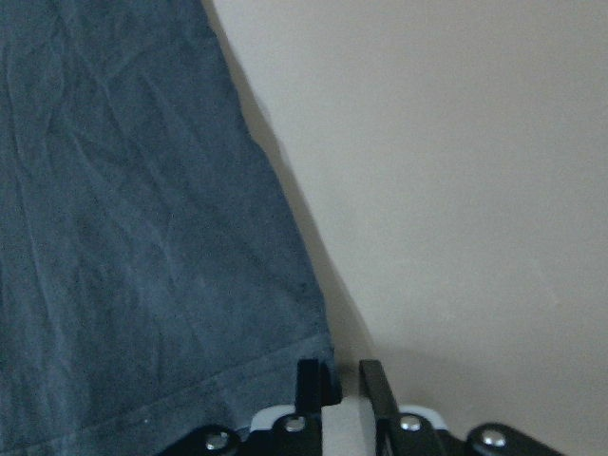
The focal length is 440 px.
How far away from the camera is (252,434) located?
108 millimetres

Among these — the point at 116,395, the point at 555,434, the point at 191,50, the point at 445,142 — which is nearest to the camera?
the point at 555,434

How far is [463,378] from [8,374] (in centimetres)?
20.7

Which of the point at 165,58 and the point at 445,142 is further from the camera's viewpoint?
the point at 165,58

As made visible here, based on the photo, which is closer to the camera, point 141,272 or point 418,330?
point 418,330

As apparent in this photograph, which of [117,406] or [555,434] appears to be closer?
[555,434]

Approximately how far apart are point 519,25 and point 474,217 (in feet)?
0.258

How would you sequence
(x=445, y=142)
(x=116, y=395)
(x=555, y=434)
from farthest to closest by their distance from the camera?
1. (x=116, y=395)
2. (x=445, y=142)
3. (x=555, y=434)

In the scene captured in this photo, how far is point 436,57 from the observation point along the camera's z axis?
0.181m

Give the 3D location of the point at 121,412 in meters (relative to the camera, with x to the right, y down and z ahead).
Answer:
(-0.081, 0.082, 0.194)

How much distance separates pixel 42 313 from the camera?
0.212 m

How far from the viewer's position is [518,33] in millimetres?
173

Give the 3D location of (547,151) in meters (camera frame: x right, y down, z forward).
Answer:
(0.090, -0.028, 0.164)

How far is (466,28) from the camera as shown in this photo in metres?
0.179

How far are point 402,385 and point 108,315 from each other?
13.4 cm

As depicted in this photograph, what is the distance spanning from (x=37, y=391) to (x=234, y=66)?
0.589 feet

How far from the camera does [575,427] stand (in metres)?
0.148

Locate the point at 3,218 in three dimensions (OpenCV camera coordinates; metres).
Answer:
(-0.158, -0.004, 0.230)

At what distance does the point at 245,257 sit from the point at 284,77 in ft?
0.274

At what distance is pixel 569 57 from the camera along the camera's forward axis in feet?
0.543

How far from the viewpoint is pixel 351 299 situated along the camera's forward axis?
177mm

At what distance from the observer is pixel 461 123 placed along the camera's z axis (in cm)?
17.4

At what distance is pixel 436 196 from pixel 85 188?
16.7 centimetres
